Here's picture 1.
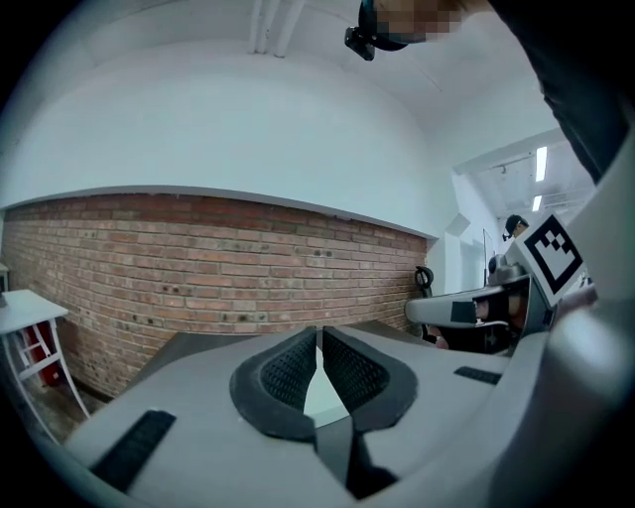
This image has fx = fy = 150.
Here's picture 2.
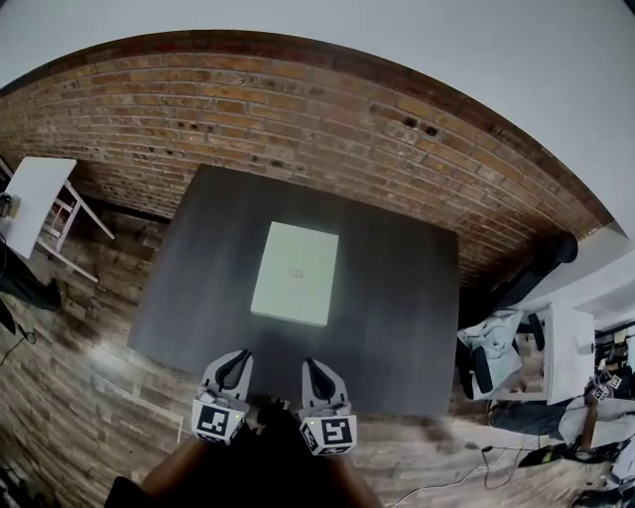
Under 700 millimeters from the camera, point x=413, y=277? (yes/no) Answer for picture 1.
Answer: No
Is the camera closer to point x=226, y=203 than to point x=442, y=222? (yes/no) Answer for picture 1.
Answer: Yes
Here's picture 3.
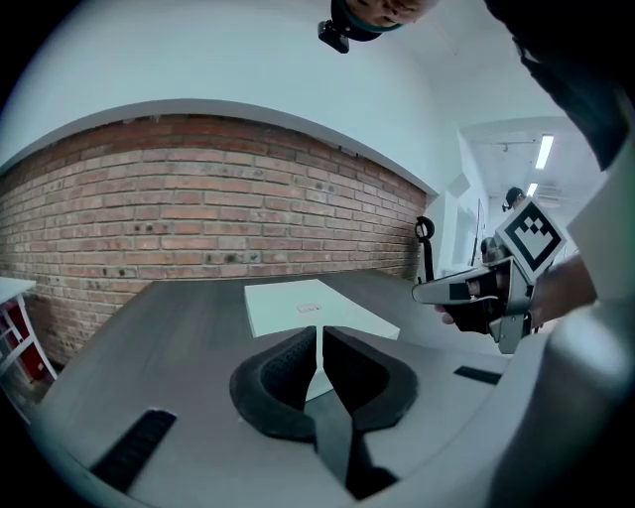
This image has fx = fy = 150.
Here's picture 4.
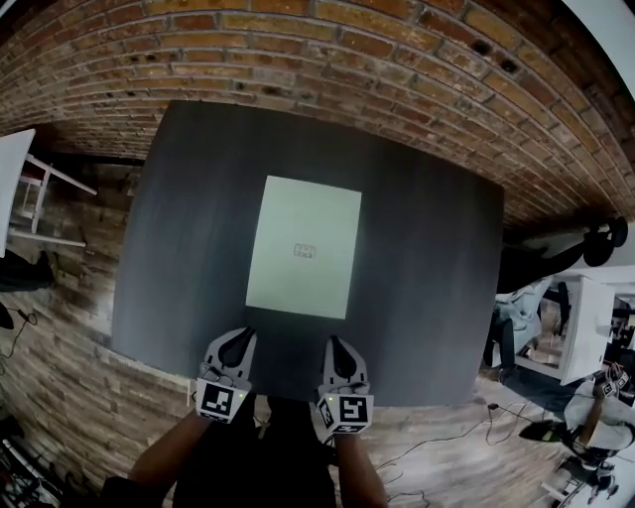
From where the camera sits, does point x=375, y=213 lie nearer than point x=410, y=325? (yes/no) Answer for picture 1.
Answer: Yes
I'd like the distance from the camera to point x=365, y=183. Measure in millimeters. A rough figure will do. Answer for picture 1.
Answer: About 840 millimeters.
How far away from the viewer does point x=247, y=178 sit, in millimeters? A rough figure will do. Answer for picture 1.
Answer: About 584 millimeters.
